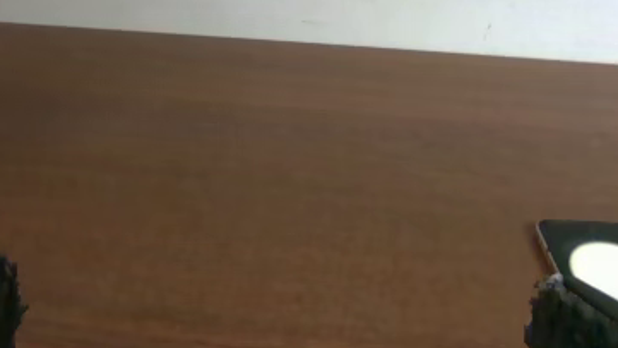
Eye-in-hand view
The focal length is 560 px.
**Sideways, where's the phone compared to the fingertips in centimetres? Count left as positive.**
-19.4

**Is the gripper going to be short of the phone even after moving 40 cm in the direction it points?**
No

